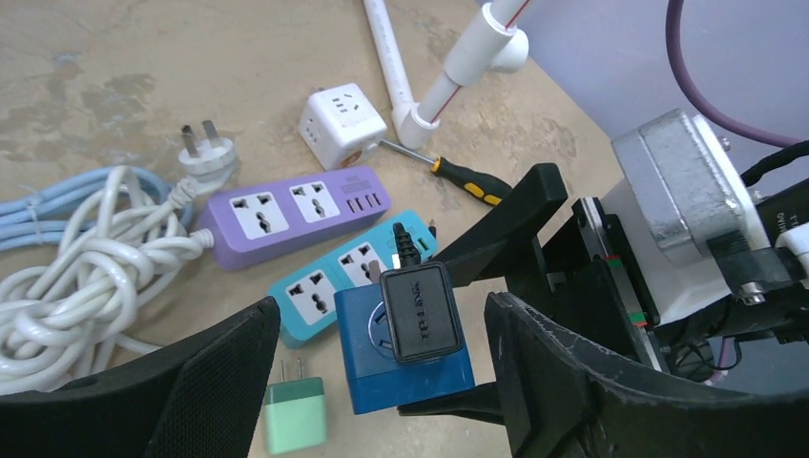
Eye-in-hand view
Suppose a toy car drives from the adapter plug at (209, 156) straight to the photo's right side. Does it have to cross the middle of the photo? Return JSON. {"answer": "yes"}
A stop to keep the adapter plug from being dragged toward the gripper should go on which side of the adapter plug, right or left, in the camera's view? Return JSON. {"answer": "right"}
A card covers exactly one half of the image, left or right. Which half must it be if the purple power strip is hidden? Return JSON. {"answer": "left"}
